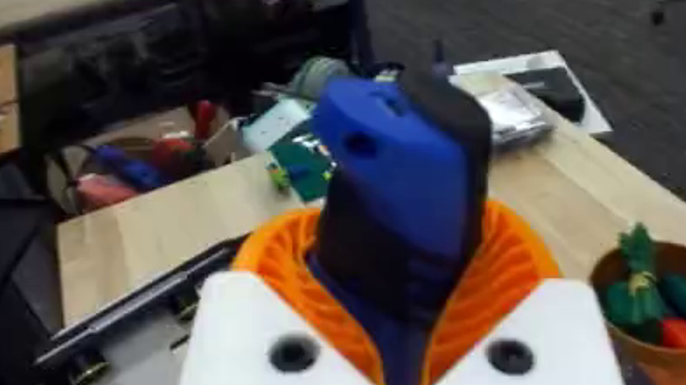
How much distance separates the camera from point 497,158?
0.932 metres.
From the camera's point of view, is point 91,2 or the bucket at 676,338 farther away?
Point 91,2.
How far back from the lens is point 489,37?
3.104 metres.
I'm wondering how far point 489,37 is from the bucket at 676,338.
2.713 metres.
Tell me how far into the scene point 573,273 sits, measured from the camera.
0.739 metres.
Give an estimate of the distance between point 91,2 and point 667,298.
2.004 metres.
